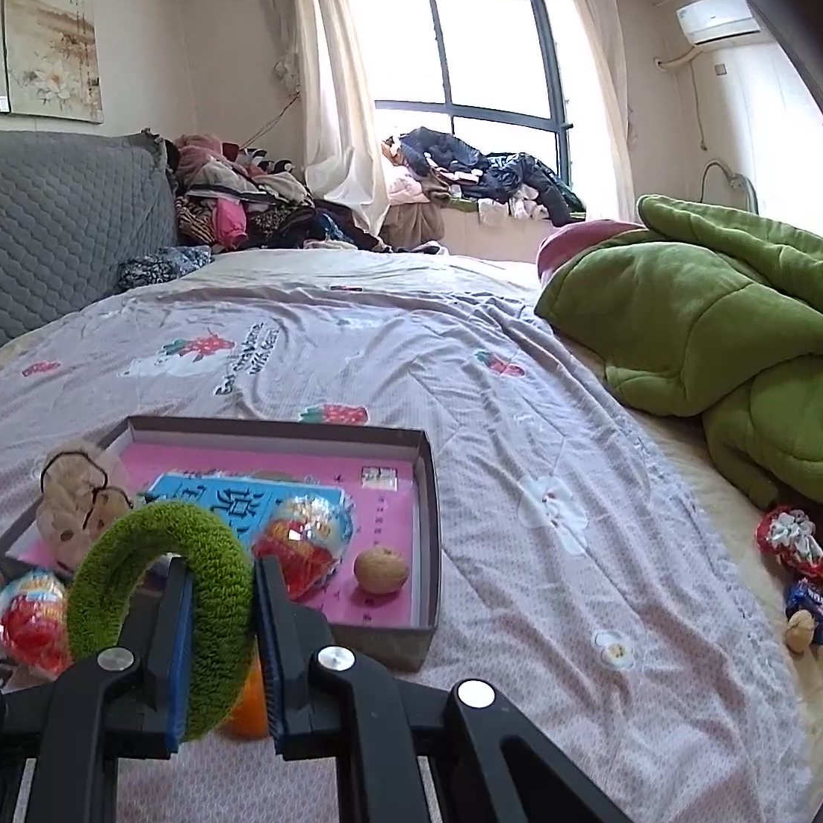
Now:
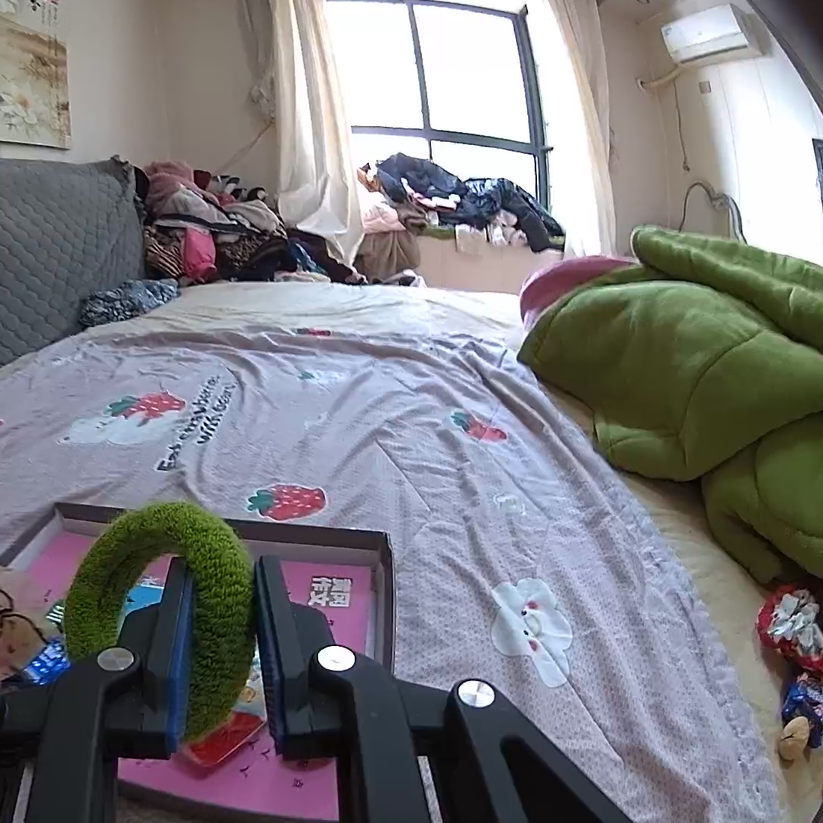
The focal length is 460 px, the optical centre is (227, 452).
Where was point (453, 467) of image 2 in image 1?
[478, 393]
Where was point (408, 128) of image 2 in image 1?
[430, 103]
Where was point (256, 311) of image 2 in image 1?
[290, 272]
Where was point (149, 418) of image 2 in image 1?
[203, 355]
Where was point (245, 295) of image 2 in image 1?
[277, 260]
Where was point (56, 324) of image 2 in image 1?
[97, 286]
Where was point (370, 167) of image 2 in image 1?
[394, 141]
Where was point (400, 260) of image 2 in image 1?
[425, 231]
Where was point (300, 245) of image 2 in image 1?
[328, 215]
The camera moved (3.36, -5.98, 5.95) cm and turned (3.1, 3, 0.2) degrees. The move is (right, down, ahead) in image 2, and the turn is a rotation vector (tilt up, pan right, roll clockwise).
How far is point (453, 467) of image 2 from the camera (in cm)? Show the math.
In image 1: (478, 393)
Lens distortion: too large to triangulate
Depth ≈ 44.4 cm
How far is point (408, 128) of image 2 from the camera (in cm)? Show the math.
In image 1: (430, 103)
Lens distortion: too large to triangulate
Depth ≈ 245.3 cm
